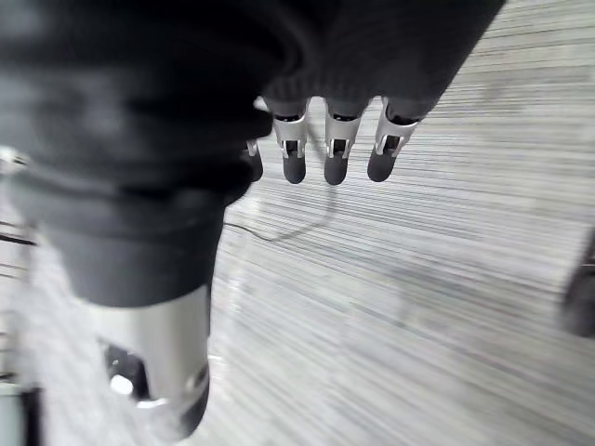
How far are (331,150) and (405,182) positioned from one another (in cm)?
52.5

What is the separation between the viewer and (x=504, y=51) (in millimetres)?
536

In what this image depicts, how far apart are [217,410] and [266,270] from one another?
0.523 meters

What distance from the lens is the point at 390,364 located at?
611mm

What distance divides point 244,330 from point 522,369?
710 mm

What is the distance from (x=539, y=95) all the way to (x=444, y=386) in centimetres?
56.8

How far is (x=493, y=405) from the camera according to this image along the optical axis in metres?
0.490

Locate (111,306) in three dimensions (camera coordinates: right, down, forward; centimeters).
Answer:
(-4.2, 1.7, 6.6)

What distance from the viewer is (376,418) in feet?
2.033

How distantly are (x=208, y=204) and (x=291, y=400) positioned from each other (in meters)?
0.851

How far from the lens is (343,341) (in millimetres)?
689

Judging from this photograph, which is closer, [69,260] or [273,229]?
[69,260]

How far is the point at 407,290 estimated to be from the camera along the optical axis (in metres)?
0.602

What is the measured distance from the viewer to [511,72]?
52.6cm

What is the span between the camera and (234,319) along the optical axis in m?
0.952

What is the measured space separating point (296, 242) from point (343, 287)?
195mm

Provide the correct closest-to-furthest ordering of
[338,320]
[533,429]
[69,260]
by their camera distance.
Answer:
[69,260] → [533,429] → [338,320]

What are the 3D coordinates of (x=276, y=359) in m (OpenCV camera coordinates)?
(-0.041, 0.366, 0.819)

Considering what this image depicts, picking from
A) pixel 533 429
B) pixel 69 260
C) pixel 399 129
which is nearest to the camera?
pixel 69 260

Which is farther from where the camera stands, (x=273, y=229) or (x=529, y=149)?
(x=273, y=229)

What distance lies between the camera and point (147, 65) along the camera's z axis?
0.044 meters

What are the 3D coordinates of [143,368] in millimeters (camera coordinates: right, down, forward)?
(-39, 36, 75)

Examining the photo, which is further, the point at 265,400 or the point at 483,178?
the point at 265,400
